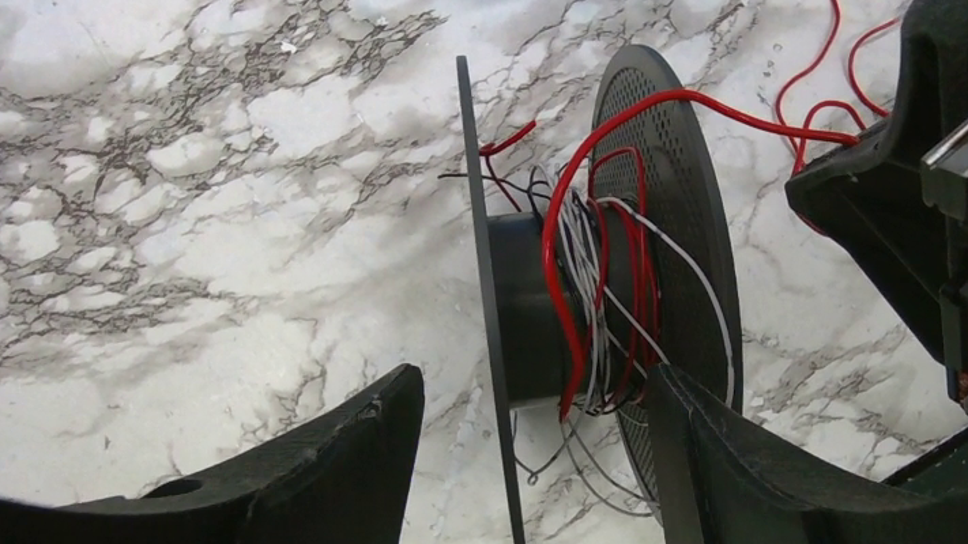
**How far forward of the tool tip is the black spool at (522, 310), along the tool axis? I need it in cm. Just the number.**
5.3

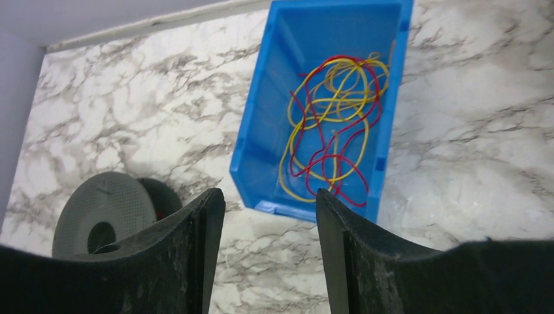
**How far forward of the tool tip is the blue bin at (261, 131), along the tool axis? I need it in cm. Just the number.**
15.5

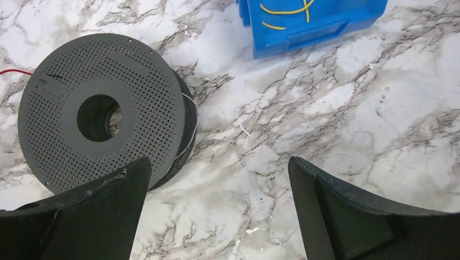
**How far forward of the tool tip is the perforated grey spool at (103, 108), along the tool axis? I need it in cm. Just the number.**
14.6

